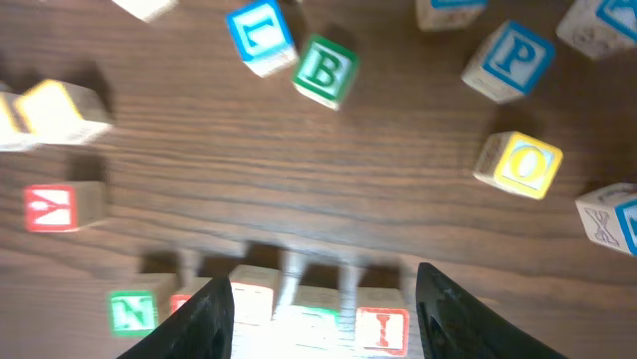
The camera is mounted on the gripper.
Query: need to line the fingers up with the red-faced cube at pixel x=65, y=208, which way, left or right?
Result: left
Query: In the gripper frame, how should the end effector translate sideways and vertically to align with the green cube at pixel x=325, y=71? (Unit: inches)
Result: right: 0.2 in, then up: 2.0 in
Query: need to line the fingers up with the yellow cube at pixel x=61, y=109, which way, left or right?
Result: left
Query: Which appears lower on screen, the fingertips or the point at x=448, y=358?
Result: the point at x=448, y=358
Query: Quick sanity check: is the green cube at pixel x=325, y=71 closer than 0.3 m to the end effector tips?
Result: yes
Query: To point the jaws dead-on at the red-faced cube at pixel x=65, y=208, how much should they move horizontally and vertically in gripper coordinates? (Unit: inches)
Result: left: 6.3 in, then down: 1.2 in
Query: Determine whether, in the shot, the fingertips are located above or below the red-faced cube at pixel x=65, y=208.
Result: below
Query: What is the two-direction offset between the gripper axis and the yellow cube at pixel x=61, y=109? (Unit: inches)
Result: left: 6.2 in, then up: 1.1 in
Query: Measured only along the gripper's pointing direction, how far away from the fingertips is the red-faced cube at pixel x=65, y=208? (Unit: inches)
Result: ~4.1 in
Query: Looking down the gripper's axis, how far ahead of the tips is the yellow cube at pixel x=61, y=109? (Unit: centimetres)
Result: ~12.5 cm
